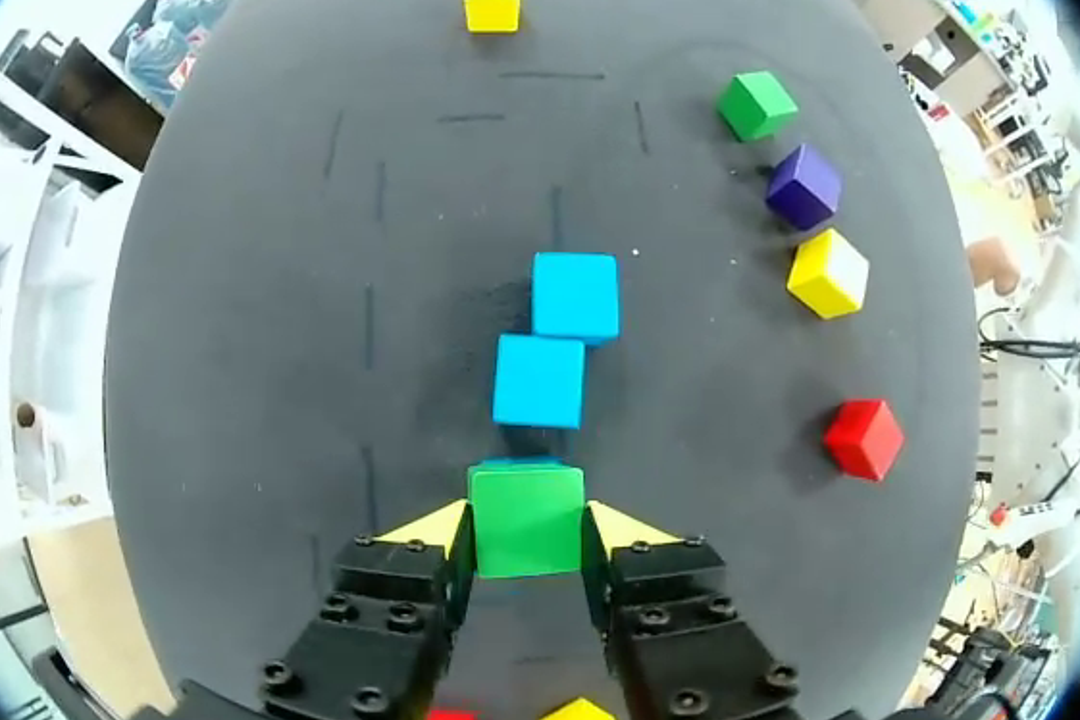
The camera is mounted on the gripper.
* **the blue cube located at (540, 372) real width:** 30 millimetres
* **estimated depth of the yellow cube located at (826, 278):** 146 millimetres
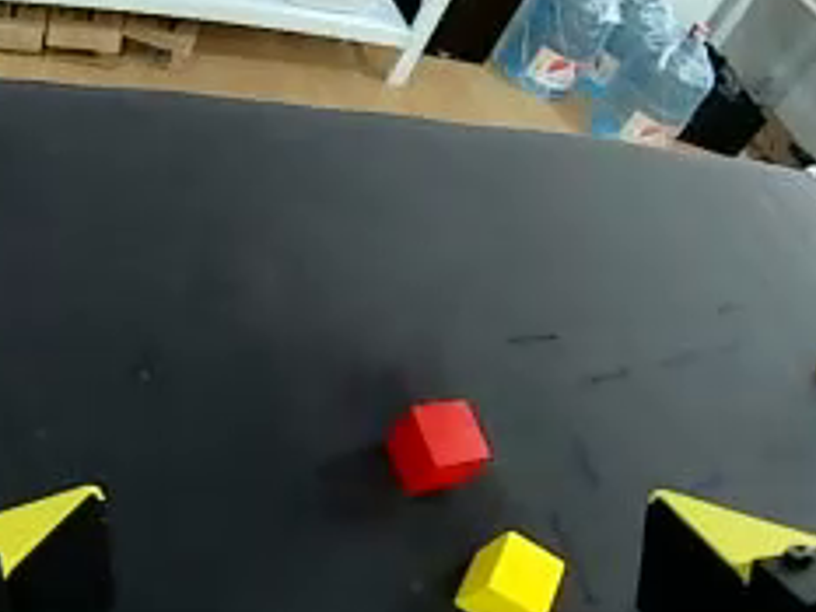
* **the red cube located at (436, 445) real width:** 39 millimetres
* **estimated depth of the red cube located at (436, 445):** 298 millimetres
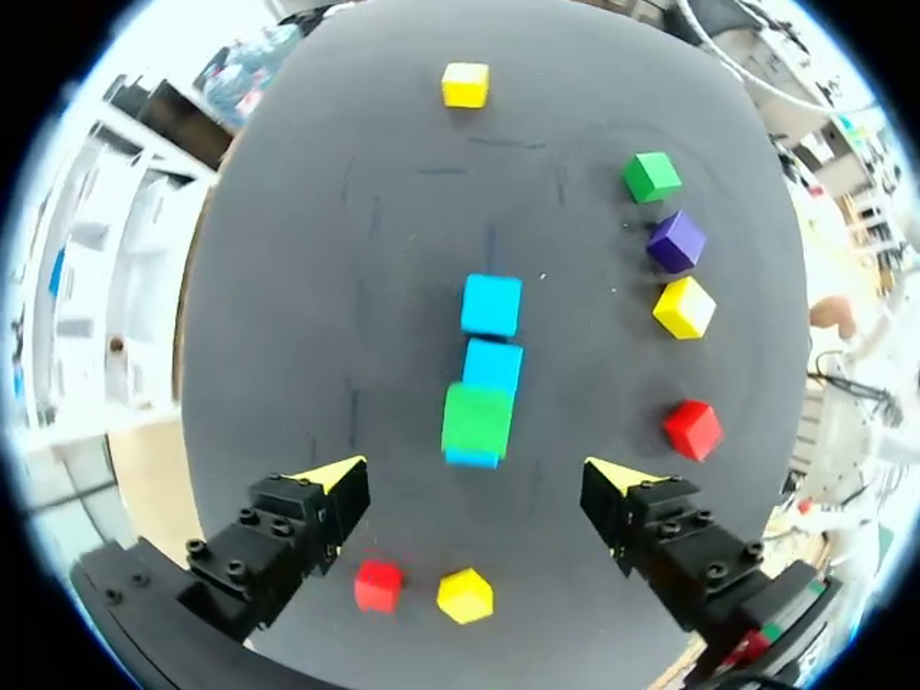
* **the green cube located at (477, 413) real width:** 29 millimetres
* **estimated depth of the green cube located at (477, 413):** 135 millimetres
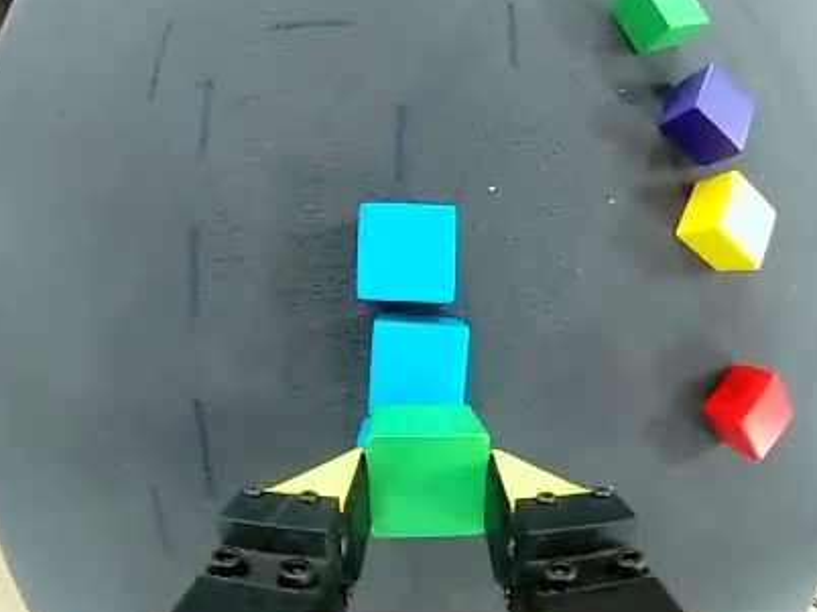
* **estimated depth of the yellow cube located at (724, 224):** 134 millimetres
